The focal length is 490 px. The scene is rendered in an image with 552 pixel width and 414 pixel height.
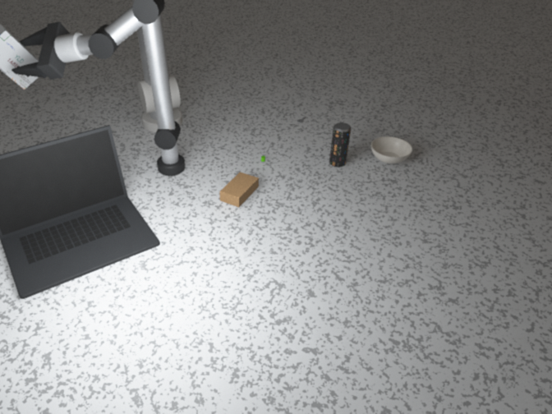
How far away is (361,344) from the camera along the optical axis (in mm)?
1023

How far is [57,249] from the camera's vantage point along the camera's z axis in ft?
3.895

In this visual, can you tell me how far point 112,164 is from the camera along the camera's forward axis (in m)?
1.309

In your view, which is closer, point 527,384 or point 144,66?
point 527,384

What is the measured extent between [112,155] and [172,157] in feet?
0.667

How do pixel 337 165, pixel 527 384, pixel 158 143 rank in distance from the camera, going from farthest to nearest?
pixel 337 165 → pixel 158 143 → pixel 527 384

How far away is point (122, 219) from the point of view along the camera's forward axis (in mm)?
1285

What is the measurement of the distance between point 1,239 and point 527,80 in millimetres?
2051

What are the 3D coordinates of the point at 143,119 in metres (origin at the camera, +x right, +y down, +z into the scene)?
(-0.467, -0.308, 1.682)

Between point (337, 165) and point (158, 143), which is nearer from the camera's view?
point (158, 143)

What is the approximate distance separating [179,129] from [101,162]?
265 mm

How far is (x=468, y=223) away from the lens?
134.6 cm

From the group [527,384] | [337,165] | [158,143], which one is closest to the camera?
[527,384]

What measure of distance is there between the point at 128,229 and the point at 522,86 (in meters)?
1.686

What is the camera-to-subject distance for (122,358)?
3.169 feet

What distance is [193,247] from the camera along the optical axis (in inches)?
48.41

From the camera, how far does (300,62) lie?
2202 millimetres

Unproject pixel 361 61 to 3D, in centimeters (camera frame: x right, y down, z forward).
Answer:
(38.5, -65.9, 223.0)

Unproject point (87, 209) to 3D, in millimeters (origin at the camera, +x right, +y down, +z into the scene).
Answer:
(-523, 8, 1314)

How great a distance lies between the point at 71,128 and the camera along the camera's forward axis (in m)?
1.686

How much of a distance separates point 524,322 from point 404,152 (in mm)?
666

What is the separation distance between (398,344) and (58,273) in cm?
78.5
